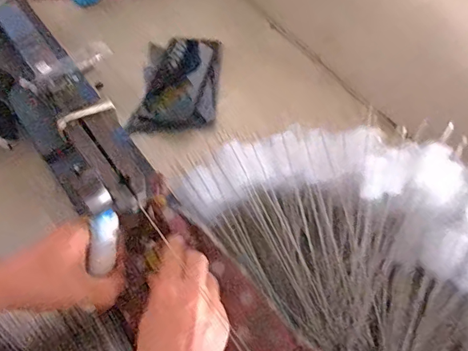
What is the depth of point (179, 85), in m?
0.583
